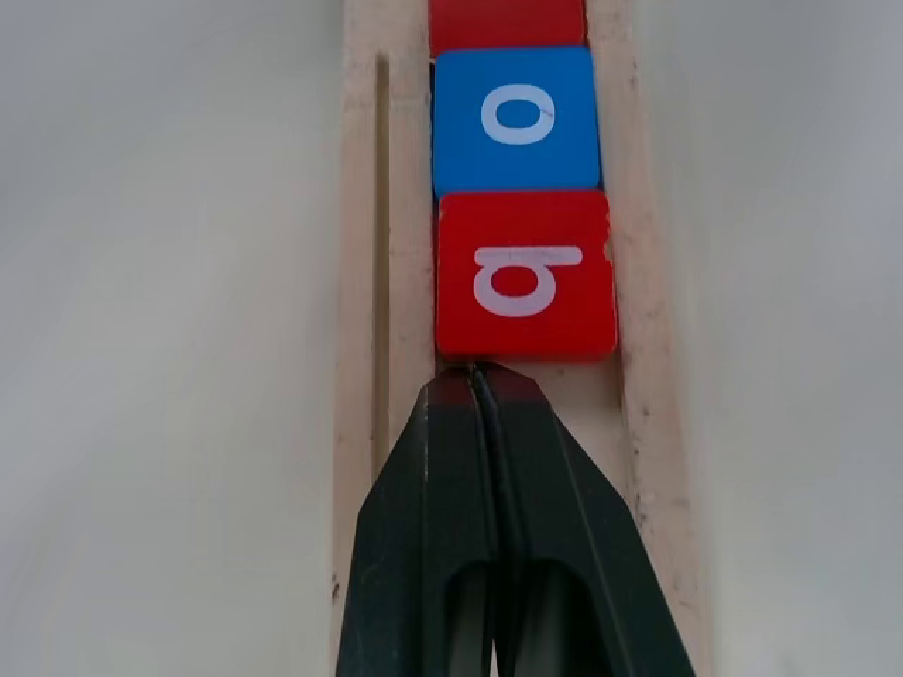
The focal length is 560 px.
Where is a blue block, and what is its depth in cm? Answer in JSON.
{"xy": [525, 134], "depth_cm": 10.6}
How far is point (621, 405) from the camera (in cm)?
10.0
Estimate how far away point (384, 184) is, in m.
0.11
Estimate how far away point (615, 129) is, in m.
0.11
